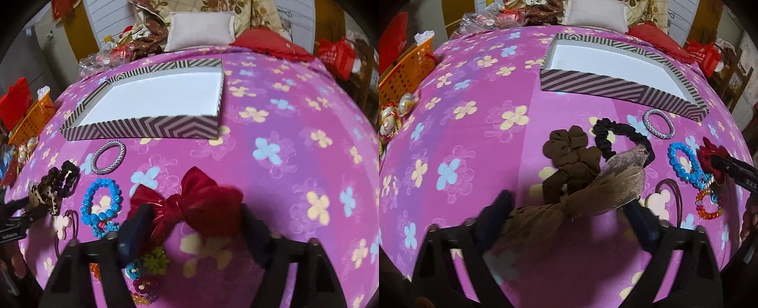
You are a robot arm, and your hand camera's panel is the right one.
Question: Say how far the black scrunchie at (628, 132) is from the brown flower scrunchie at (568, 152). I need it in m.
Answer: approx. 0.080 m

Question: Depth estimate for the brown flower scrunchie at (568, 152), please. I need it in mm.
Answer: approx. 132 mm

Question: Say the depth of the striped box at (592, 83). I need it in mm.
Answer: approx. 180 mm

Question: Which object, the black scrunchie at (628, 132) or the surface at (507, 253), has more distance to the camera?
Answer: the black scrunchie at (628, 132)

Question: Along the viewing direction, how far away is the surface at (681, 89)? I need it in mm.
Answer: approx. 250 mm

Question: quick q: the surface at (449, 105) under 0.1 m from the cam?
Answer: nope

